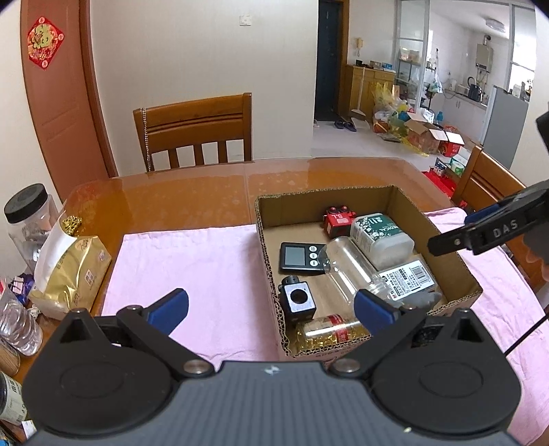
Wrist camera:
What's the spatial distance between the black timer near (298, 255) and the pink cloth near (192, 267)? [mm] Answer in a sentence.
The real-world distance between the black timer near (298, 255) and the pink cloth near (192, 267) is approximately 155 mm.
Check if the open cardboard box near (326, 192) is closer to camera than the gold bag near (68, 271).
no
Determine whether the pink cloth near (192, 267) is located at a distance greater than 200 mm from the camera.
yes
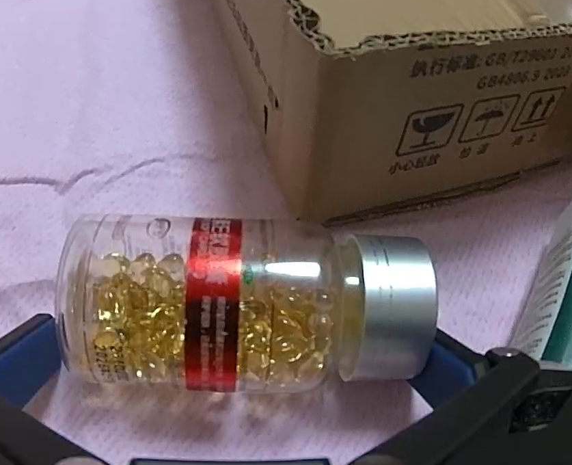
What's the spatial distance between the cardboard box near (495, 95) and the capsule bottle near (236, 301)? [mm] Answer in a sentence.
The real-world distance between the cardboard box near (495, 95) and the capsule bottle near (236, 301) is approximately 100 mm.
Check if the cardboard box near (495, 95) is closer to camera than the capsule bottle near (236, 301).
no
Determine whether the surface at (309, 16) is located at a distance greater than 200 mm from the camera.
no
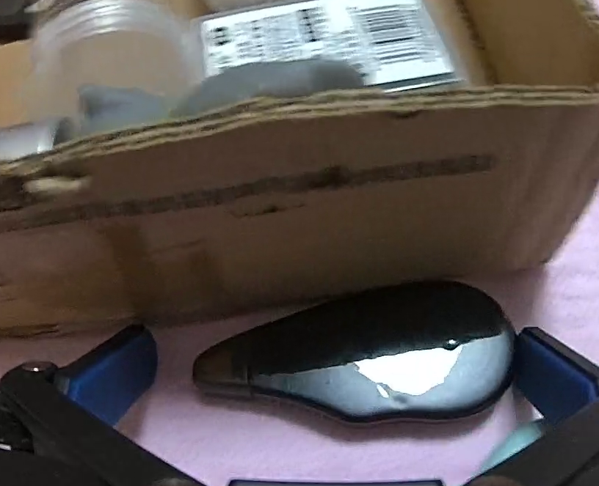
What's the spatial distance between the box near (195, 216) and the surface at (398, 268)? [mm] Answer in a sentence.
The real-world distance between the box near (195, 216) and the surface at (398, 268) is approximately 56 mm.
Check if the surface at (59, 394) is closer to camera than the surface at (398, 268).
yes
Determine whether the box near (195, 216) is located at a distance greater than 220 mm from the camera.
no
